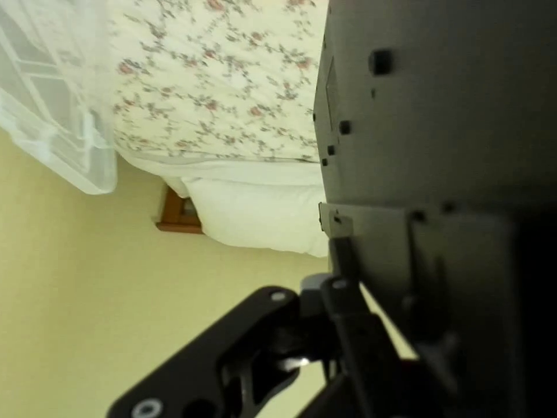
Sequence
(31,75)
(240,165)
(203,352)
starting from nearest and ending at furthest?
(203,352)
(31,75)
(240,165)

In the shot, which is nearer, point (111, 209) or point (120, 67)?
point (120, 67)

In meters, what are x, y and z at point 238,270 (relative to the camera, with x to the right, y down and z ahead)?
(-0.152, 0.234, 1.629)

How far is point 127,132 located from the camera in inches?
52.82

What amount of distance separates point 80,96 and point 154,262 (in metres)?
0.671

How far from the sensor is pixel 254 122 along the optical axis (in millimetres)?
1220

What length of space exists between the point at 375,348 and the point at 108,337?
1584mm

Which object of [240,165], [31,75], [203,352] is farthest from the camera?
[240,165]

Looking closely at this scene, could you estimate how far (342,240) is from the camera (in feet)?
0.522

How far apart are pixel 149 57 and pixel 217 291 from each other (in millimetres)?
870

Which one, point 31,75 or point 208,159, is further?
point 208,159

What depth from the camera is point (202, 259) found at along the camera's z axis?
1.639 m

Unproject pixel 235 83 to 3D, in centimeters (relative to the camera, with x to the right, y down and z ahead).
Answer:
(-10.8, -31.5, 108.2)

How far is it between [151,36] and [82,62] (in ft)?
0.697

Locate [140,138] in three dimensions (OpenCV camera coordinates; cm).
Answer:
(-43.2, -22.2, 136.8)

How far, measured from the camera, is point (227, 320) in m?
0.108

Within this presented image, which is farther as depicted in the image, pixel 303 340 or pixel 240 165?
pixel 240 165

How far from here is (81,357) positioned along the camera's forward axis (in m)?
1.463

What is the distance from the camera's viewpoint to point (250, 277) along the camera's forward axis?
1.618 meters

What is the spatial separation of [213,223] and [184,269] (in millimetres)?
210

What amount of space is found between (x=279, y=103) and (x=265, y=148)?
23.2cm

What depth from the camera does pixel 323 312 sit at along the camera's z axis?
0.120 m

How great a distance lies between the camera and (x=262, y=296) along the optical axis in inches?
4.67
